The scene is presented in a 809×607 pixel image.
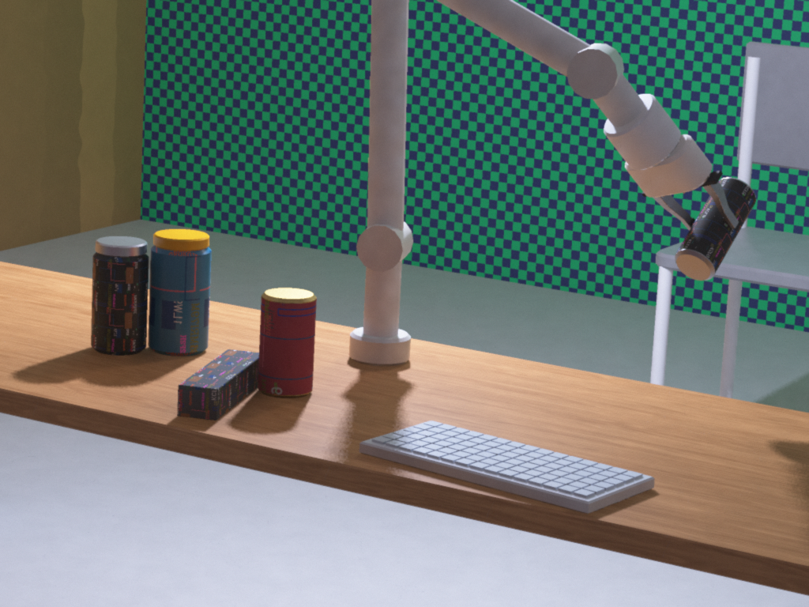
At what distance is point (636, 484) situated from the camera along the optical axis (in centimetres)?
251.4

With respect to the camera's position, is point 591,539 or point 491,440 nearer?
point 591,539

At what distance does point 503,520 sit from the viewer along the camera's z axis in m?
2.484

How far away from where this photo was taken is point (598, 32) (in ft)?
20.672

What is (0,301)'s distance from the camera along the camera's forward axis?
3246mm

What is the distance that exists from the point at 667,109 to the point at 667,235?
0.336m

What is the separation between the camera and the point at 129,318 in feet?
9.762

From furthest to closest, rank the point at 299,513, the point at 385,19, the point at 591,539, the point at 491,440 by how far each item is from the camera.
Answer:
the point at 299,513 > the point at 385,19 > the point at 491,440 > the point at 591,539

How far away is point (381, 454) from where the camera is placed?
259.7 centimetres

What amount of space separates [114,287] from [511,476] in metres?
0.689

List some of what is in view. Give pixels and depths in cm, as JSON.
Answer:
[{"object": "keyboard", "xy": [509, 466], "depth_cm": 253.9}]

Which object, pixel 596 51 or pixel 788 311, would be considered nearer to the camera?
pixel 596 51

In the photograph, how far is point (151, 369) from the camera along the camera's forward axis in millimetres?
2929

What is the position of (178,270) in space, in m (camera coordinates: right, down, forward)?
(-0.282, -0.041, 2.970)

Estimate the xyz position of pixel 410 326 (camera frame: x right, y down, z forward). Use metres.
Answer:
(0.015, 0.057, 5.979)

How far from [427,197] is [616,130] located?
3836 millimetres

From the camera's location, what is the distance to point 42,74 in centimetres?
664.8

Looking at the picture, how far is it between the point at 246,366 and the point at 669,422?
0.507m
